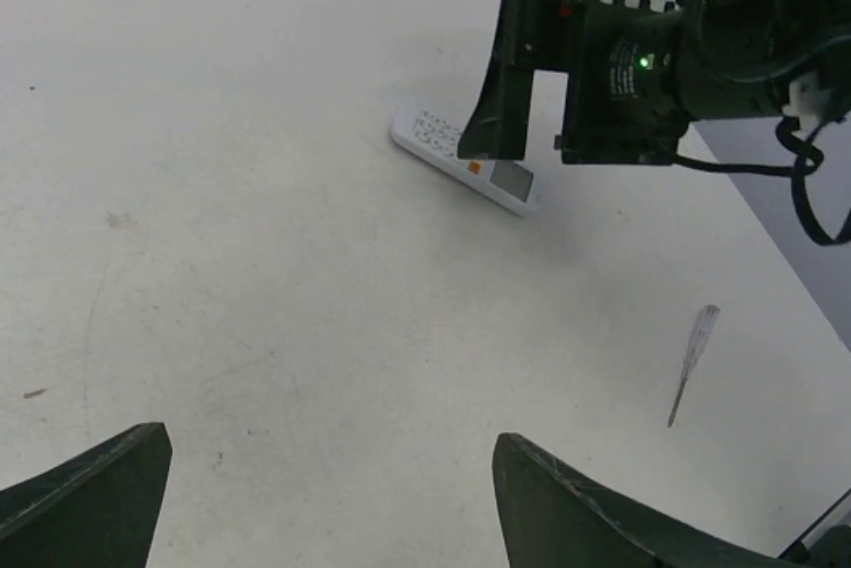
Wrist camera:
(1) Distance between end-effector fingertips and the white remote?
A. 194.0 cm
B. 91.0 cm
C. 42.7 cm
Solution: C
